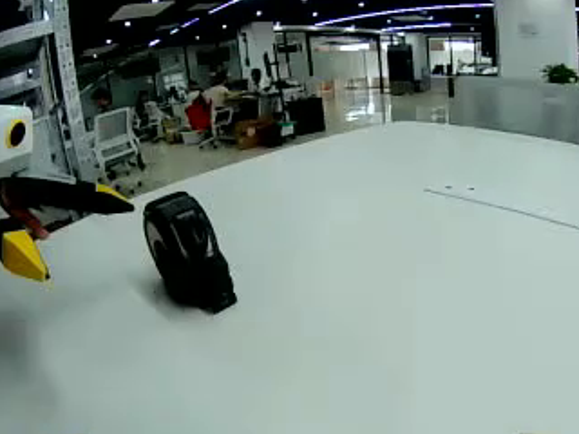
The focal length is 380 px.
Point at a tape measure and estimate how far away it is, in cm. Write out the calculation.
Location: (189, 259)
Edge pixels: (164, 198), (211, 312)
Apparent size = √((211 - 164)² + (312 - 198)²) = 123 px
True size ≈ 10.4 cm
Distance = focal length · true size / apparent size = 380 · 10.4 / 123 = 32.1 cm
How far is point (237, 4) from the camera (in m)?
5.04
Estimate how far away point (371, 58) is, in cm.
505.9
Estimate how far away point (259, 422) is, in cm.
20.2
